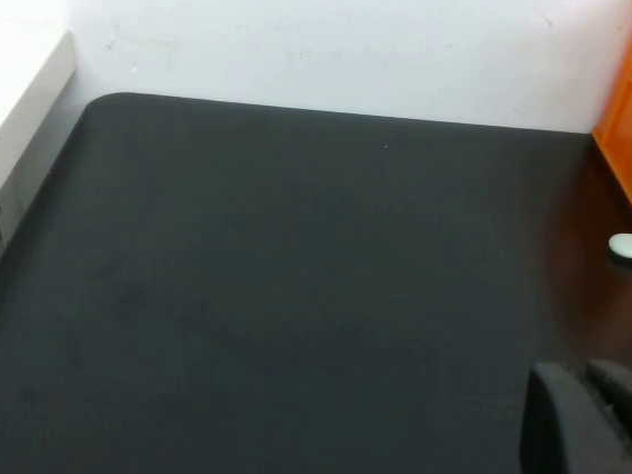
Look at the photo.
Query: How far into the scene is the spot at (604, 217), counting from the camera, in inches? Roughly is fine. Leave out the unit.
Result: 19
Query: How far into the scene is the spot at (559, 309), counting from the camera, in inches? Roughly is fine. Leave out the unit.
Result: 16
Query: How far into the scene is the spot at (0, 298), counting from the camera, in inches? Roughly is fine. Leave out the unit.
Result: 15
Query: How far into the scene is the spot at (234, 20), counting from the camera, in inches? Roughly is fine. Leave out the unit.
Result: 21
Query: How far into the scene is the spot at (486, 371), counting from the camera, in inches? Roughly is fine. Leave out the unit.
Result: 14
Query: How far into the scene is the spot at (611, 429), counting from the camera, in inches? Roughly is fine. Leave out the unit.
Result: 3
